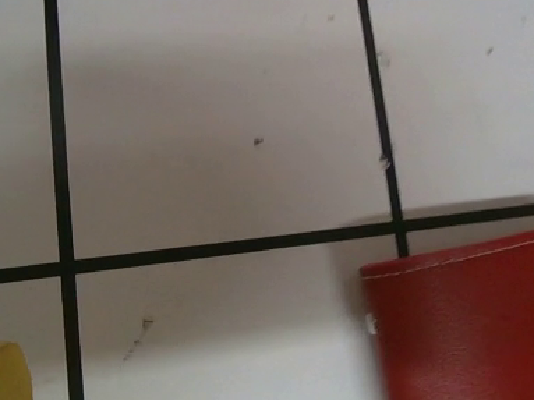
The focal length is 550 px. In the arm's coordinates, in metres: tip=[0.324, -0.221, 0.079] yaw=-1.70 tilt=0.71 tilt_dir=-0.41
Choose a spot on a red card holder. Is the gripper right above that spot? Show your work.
Red card holder: at (485, 325)
Spot straight below the gripper: (244, 340)
Gap right in the image ≈ 0.071 m
Gap up in the image ≈ 0.003 m
Image right, in the arm's axes = (cos(yaw), sin(yaw)) = (cos(-1.70), sin(-1.70)) = (-0.129, -0.992)
Image up, in the arm's axes = (-sin(yaw), cos(yaw)) = (0.992, -0.129)
Move = gap right · image right + gap up · image up = 0.071 · (-0.129, -0.992) + 0.003 · (0.992, -0.129) = (-0.006, -0.071) m
Goal = tip + move = (0.324, -0.221) + (-0.006, -0.071) = (0.318, -0.292) m
Distance to move = √((-0.006)² + (-0.071)²) = 0.071 m
Lined up (within 0.02 m)? 0.071 ≥ 0.02, so no
